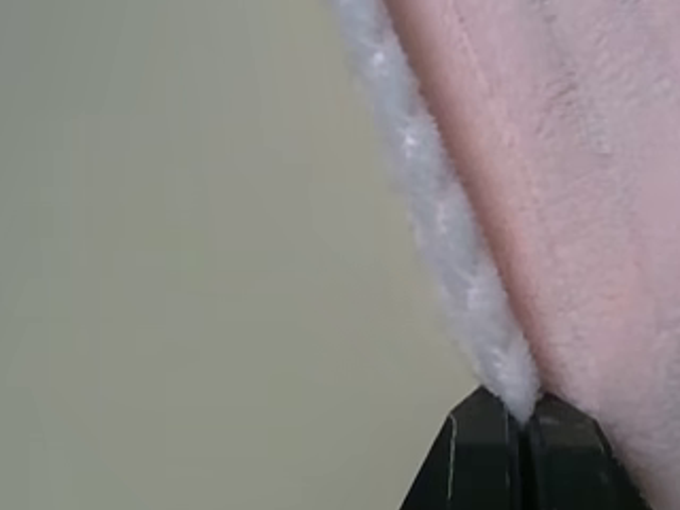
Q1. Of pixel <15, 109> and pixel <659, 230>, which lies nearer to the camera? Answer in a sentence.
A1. It's pixel <659, 230>.

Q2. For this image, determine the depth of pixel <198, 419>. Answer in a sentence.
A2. I'd say 0.132 metres.

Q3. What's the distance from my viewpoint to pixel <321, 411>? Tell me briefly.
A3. Roughly 0.128 metres from the viewpoint.

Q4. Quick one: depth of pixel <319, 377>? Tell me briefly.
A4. Looks like 0.129 metres.

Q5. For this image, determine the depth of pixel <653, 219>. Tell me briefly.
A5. Roughly 0.116 metres from the viewpoint.

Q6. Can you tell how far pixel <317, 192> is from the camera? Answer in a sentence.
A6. I'd estimate 0.134 metres.

